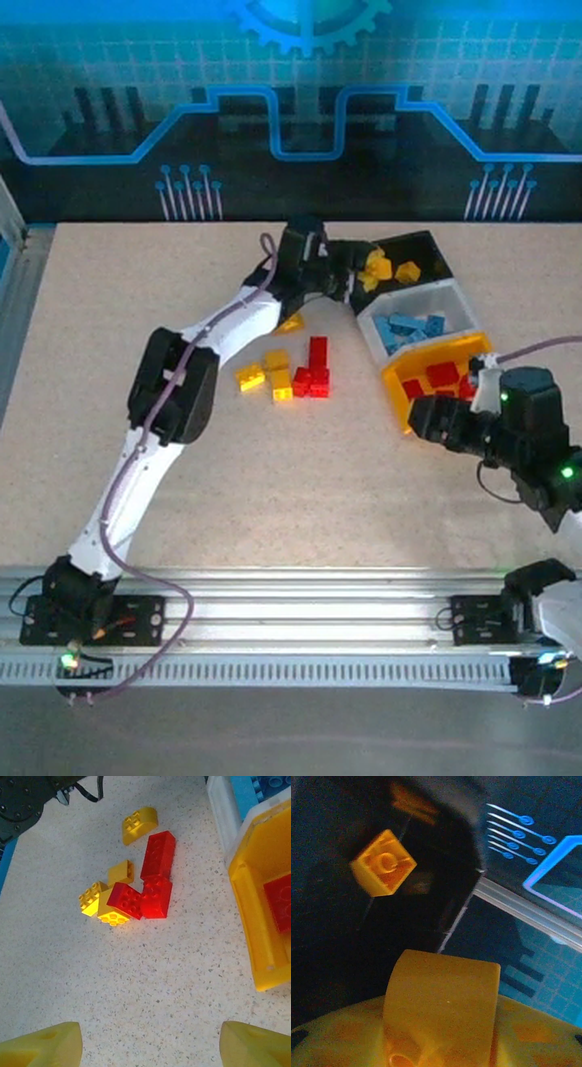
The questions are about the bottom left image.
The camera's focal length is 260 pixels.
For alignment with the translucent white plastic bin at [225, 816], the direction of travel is right.
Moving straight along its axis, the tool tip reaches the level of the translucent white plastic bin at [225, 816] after 219 millimetres.
